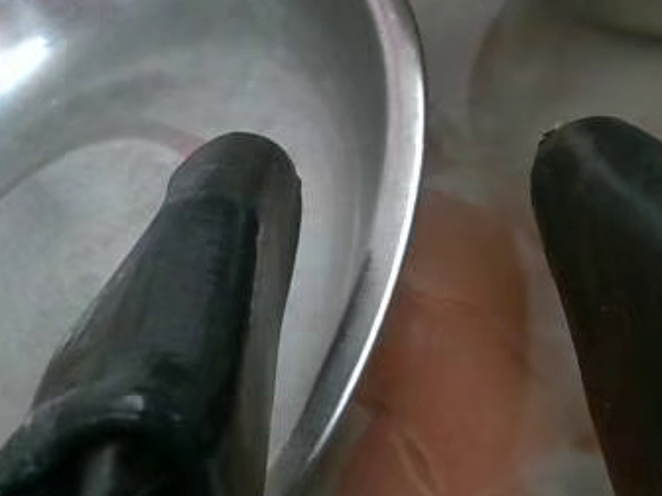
From the camera, how far is the spot at pixel 493,294 in inches? Return JSON. Answer: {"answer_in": 5}
How far from the camera would you say the spot at pixel 97,193 is in inches? Return JSON. Answer: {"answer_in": 7}
Depth reading at the spot at pixel 542,483 in inches? Return JSON. Answer: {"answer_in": 4}
Can you tell how far the spot at pixel 631,178 is from the camera in inches? Return JSON. Answer: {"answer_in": 3}
i need the depth for the spot at pixel 467,73
I need it in inches. Return JSON. Answer: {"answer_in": 6}
Distance between the spot at pixel 97,193 and the spot at pixel 631,178 please
I need it in inches. Return JSON. Answer: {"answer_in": 5}
